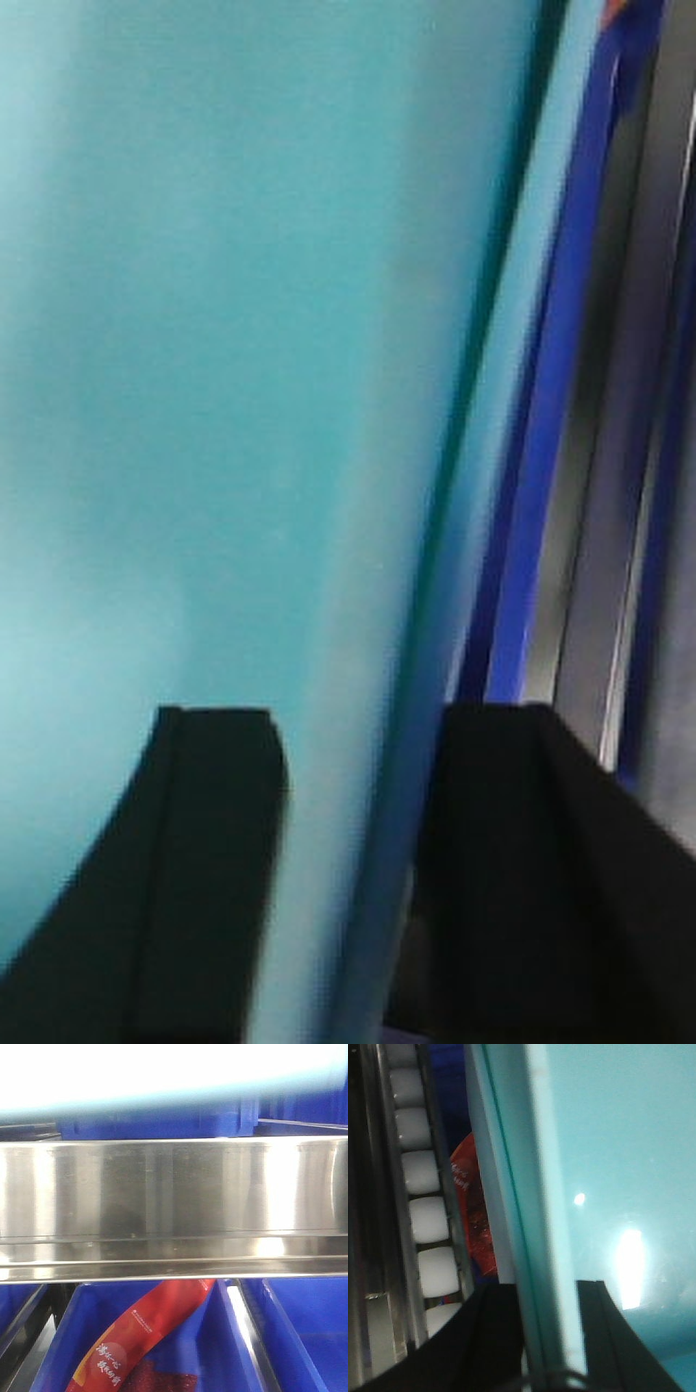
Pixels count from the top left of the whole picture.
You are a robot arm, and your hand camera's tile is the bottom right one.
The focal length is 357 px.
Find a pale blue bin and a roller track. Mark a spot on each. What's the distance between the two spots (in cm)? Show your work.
Pale blue bin: pixel (659, 1189), depth ≈ 18.8 cm
Roller track: pixel (428, 1219), depth ≈ 25.5 cm
Offset across the image ≈ 14.2 cm
Depth offset = 25.5 - 18.8 = 6.7 cm
Straight-line distance = sqrt(offset across the image^2 + depth offset^2) = sqrt(14.2^2 + 6.7^2) = 15.7 cm
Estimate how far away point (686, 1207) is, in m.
0.195
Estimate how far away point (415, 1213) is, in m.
0.254
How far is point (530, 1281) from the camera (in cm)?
8.6
